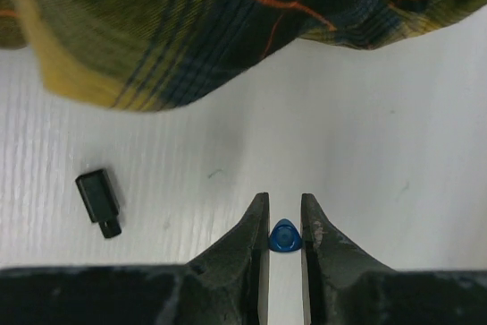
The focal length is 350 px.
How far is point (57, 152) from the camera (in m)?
0.165
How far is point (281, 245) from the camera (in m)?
0.130
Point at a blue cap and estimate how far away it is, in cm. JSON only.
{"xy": [284, 239], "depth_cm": 13.0}
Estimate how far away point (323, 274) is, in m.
0.070
